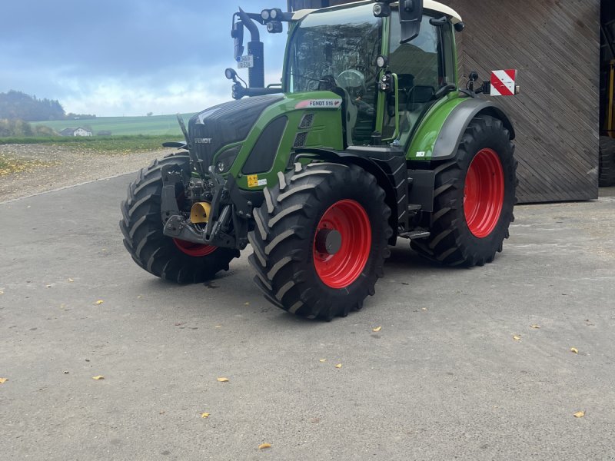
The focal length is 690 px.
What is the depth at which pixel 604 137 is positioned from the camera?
14141 millimetres

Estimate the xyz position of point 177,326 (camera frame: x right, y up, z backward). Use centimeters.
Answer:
(-101, -75, -537)

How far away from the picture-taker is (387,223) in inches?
230

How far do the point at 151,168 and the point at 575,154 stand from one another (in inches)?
313

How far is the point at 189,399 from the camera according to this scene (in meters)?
3.89

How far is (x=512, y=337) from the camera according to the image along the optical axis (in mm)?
4789

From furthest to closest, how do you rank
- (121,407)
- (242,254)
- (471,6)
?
(471,6), (242,254), (121,407)

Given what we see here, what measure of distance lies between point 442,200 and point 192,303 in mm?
2564

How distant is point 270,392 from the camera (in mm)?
3975

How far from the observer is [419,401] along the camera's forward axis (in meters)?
3.78

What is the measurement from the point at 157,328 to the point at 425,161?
3.05 meters

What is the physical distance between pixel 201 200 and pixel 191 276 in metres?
1.10

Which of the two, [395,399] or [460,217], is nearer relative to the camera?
[395,399]

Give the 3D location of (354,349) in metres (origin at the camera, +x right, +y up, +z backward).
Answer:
(0.32, -0.81, -4.66)

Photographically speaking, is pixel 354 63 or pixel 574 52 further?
pixel 574 52

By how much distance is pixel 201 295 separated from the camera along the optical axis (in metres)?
6.32

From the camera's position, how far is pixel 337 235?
5.51 meters

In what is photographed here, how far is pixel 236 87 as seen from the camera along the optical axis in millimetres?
7078

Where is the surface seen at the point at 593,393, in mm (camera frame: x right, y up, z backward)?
(1599, -910, -3850)

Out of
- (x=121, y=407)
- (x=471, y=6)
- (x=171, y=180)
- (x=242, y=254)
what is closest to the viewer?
(x=121, y=407)

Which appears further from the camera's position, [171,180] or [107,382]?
[171,180]

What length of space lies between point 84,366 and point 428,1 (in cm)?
492

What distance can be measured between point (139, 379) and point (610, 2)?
14.1 meters
